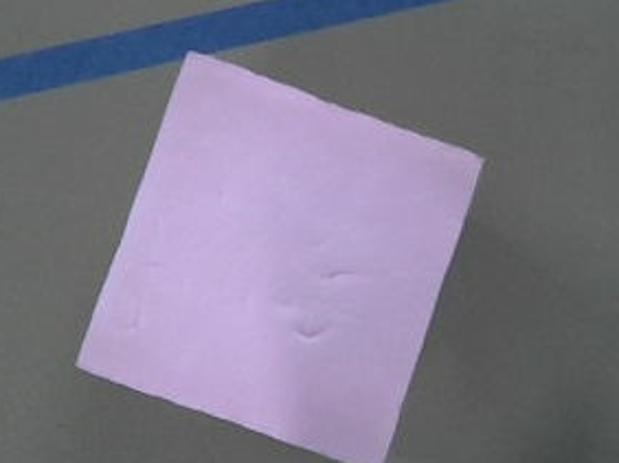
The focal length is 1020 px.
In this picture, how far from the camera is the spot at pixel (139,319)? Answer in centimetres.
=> 18.5 cm
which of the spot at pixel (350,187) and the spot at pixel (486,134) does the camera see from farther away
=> the spot at pixel (486,134)
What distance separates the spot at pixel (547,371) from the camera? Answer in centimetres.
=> 24.2 cm
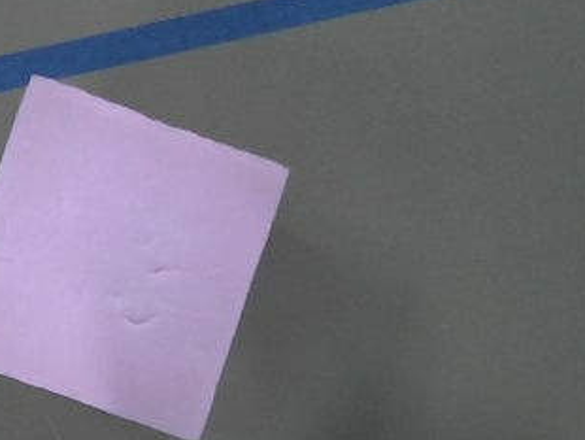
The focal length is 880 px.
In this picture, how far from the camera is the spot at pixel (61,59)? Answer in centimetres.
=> 24.0 cm
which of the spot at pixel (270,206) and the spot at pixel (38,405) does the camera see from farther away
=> the spot at pixel (38,405)
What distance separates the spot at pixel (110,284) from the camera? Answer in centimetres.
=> 17.9 cm
